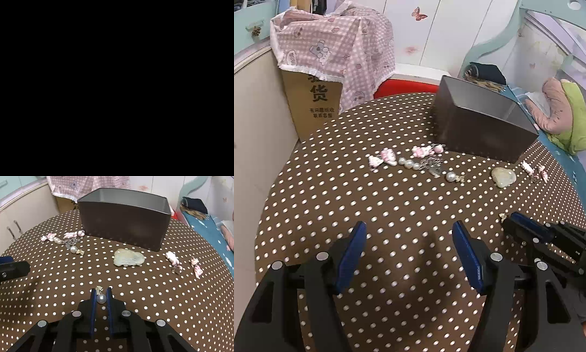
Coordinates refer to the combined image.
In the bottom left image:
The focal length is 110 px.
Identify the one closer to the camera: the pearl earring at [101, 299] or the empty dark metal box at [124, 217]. pearl earring
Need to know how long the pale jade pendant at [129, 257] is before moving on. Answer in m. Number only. 0.045
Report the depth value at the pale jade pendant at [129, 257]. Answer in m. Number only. 0.152
